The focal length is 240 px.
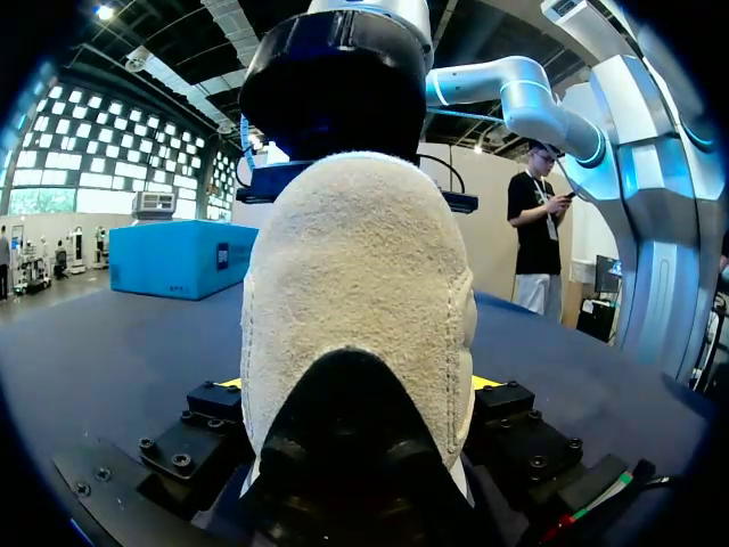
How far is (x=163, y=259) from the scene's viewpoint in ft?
1.078

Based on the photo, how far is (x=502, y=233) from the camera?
2.081 meters

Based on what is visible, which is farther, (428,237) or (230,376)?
(230,376)

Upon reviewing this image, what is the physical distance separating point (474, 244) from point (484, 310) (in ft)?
6.357

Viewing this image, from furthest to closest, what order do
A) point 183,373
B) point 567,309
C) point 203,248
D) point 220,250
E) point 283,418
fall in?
point 567,309 → point 220,250 → point 203,248 → point 183,373 → point 283,418

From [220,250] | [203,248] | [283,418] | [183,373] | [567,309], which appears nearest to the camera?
[283,418]

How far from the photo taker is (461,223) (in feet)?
6.839

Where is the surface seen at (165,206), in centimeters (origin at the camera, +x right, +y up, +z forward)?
(-248.5, 91.1, 219.2)

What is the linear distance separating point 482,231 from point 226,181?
6995 millimetres

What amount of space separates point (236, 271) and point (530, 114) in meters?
0.716

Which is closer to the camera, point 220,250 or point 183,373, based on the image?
point 183,373

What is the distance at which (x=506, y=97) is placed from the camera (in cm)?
31.5

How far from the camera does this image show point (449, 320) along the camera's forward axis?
0.054 m

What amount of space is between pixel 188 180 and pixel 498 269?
721.0cm

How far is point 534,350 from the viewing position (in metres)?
0.225

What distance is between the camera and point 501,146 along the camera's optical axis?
4.386m

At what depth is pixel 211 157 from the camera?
542.9cm

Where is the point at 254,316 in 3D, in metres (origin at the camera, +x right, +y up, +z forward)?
(-0.027, -0.009, 0.056)

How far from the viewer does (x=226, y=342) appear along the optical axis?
0.730 ft

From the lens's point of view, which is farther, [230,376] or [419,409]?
[230,376]

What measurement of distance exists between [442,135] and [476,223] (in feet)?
13.768

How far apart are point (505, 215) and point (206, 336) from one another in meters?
2.531

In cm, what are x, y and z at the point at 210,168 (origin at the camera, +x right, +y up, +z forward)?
(-443.5, 322.7, 546.1)
